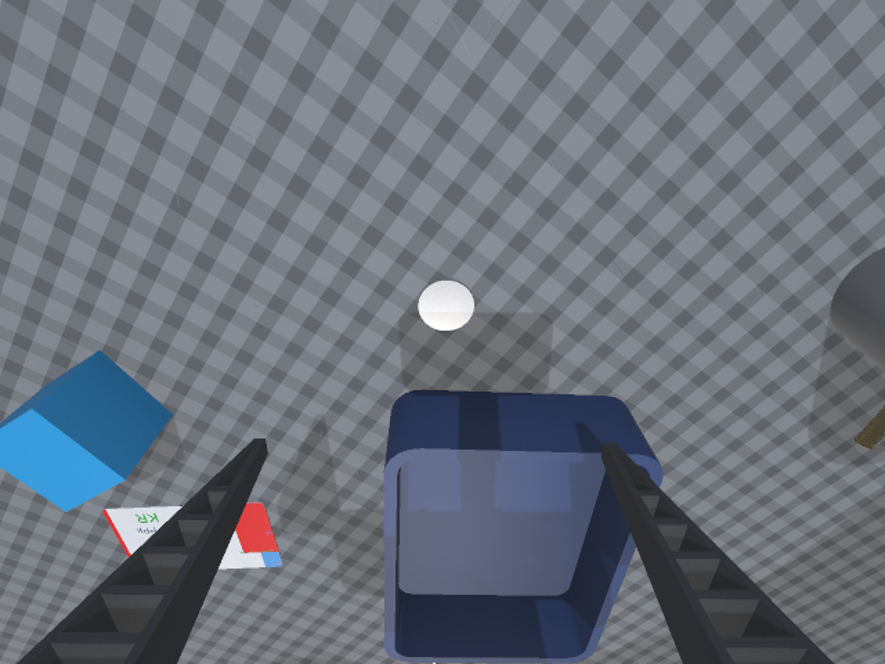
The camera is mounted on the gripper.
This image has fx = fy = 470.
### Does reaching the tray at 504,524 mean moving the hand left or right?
right

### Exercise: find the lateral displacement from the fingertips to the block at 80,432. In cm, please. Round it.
left: 14cm

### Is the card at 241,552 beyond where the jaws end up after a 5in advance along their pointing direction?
no

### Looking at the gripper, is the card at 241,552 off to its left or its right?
left

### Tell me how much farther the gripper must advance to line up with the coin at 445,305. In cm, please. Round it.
6cm

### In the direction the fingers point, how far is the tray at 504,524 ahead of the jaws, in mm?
66mm

